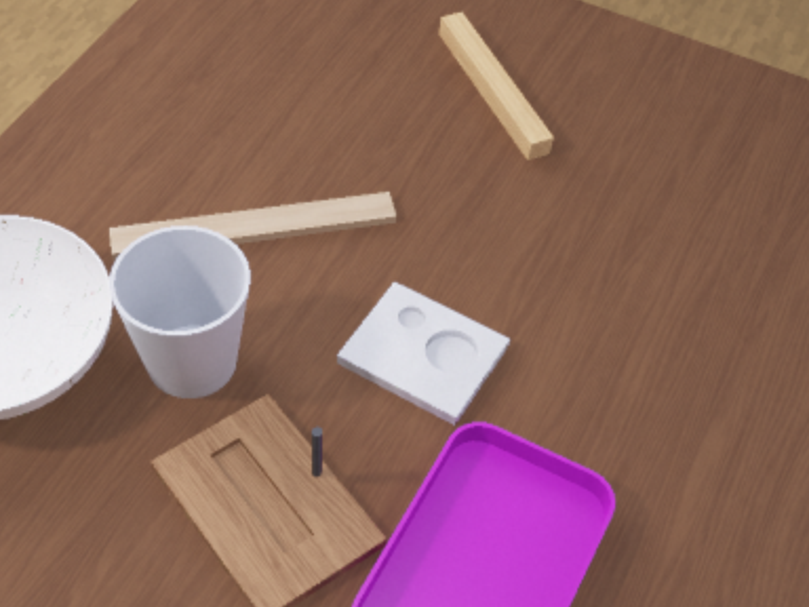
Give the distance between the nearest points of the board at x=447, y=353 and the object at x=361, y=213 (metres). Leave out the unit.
0.066
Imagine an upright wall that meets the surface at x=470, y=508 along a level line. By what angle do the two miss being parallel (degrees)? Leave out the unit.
90
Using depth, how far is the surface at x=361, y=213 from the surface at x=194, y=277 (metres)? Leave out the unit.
0.163
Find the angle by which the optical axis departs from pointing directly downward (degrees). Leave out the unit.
38
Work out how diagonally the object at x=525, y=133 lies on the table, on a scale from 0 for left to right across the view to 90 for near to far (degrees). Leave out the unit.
65
